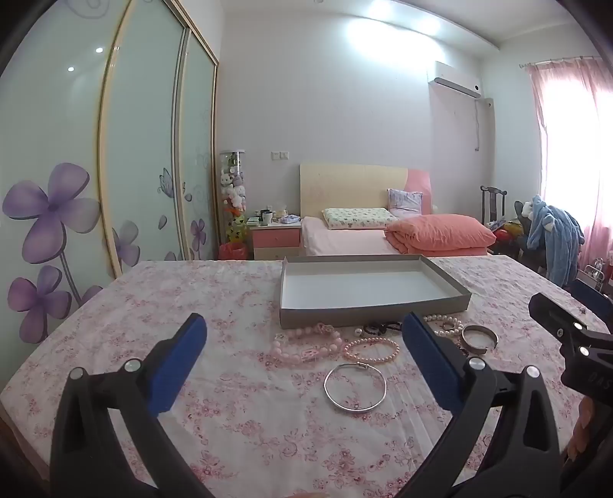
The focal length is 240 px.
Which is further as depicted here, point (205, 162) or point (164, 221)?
point (205, 162)

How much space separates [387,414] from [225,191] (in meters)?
2.22

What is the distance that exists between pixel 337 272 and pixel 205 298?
0.893ft

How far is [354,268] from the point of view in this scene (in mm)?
509

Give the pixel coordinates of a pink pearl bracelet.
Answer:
[371, 349]

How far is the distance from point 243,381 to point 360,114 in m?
2.57

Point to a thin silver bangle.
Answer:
(355, 387)

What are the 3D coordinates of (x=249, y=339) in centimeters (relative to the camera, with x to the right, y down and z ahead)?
(-7.7, 12.2, 29.8)

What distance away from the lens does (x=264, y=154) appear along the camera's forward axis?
7.286 ft

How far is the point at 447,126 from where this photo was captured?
7.286 feet

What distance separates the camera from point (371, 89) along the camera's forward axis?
2.06 m

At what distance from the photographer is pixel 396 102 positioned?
2119 mm

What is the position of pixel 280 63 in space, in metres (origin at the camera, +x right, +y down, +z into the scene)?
(-0.264, -1.975, 1.907)

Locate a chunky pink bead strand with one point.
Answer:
(307, 345)

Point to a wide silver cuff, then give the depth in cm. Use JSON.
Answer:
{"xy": [479, 339], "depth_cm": 26.3}

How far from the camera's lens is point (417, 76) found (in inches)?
78.89

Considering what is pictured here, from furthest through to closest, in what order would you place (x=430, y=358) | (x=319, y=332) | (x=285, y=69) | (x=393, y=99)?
(x=393, y=99) > (x=285, y=69) > (x=319, y=332) > (x=430, y=358)

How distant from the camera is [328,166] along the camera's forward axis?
2.25 metres

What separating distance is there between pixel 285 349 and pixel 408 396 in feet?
0.53

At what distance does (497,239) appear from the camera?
181.4 cm

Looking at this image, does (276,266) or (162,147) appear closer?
(276,266)
